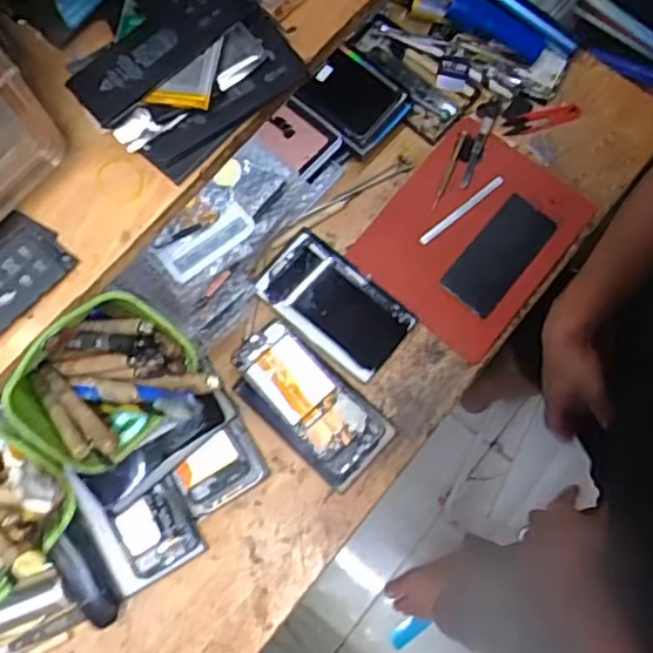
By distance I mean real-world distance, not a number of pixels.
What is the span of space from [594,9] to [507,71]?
4.62 inches

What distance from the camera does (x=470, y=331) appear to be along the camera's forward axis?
75.4cm

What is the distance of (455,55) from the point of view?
2.688ft

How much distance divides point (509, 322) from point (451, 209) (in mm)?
150

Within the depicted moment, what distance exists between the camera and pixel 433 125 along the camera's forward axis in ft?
2.635

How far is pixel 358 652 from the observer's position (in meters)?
1.284

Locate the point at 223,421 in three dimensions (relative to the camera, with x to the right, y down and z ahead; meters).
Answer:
(-0.111, 0.102, 0.719)

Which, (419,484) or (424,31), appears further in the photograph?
(419,484)

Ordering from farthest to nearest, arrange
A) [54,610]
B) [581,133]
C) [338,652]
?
[338,652] > [581,133] > [54,610]

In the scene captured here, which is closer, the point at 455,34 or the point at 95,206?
the point at 95,206

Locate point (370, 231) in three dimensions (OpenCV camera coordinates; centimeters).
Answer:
(5.2, -11.2, 78.6)

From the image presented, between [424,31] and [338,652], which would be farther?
[338,652]

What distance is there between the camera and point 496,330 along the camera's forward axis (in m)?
0.754

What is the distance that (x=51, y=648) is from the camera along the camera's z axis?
68.8 centimetres

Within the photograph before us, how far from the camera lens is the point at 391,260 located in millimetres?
774

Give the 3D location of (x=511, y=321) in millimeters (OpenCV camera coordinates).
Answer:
(211, -6, 759)

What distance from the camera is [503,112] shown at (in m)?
0.801

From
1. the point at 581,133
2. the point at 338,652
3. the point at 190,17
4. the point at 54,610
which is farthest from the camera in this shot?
the point at 338,652

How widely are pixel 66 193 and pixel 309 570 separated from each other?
0.479 m

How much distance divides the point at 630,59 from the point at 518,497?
594mm

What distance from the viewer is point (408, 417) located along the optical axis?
74.3 centimetres

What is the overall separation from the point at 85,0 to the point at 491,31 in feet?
1.737

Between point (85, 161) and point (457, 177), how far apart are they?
50.0 cm
